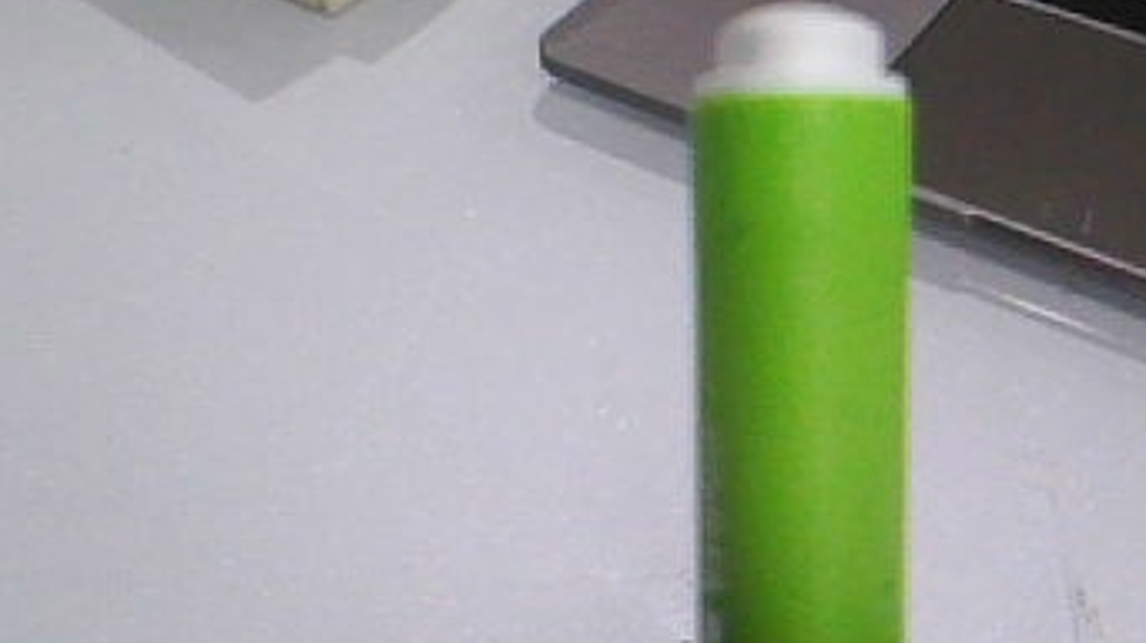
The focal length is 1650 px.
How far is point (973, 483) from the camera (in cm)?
33.7
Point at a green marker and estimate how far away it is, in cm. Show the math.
Location: (802, 122)
Endpoints: (705, 594), (903, 594)
Size in pixels = 903 - 705 = 198 px
True size ~ 1.3 cm
Distance from the camera = focal length * true size / size in pixels = 1650 * 1.3 / 198 = 10.8 cm
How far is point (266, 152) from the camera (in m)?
0.406
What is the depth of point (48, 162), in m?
0.399
